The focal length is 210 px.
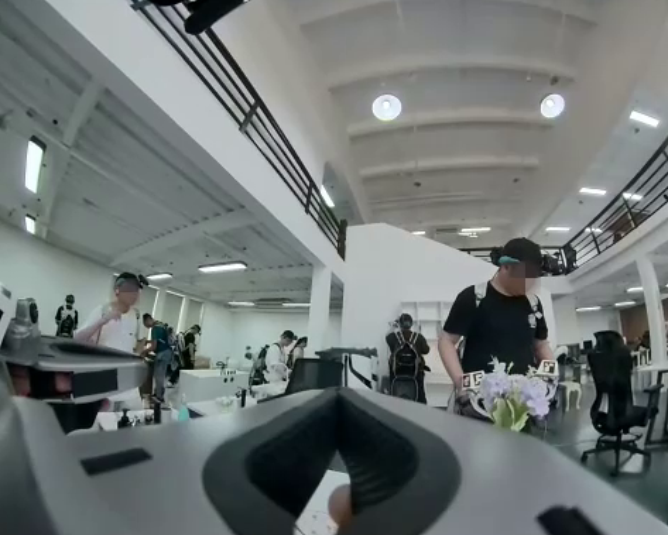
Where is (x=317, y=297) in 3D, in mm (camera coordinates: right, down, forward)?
(-287, 500, 3563)

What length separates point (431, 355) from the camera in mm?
3306

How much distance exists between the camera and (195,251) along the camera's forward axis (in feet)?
12.88

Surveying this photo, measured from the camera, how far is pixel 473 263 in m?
3.72

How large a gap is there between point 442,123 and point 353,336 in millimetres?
5874

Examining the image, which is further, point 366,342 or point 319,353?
point 366,342

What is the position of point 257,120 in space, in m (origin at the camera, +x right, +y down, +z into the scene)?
(-0.969, -1.888, 2.388)

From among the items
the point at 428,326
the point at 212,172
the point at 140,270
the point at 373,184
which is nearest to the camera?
the point at 212,172

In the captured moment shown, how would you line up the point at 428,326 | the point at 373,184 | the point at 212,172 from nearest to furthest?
1. the point at 212,172
2. the point at 428,326
3. the point at 373,184

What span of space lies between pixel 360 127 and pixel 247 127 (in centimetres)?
421.2

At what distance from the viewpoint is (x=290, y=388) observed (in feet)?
5.67

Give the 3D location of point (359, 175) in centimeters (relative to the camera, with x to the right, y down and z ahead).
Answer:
(82.2, -302.1, 673.8)

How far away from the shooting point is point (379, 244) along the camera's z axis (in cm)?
452.3

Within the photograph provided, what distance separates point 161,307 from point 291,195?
630.5cm

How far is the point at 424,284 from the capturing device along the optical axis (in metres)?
3.86

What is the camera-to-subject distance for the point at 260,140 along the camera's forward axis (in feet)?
8.05

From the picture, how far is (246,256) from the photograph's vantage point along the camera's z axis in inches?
160.27

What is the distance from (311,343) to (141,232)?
11.936 ft

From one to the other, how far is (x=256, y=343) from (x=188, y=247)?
4.38 meters

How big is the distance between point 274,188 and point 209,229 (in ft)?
3.79

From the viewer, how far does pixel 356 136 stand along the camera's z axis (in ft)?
18.33

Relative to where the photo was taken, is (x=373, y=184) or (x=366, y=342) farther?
(x=373, y=184)

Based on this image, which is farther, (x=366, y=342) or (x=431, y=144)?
(x=431, y=144)
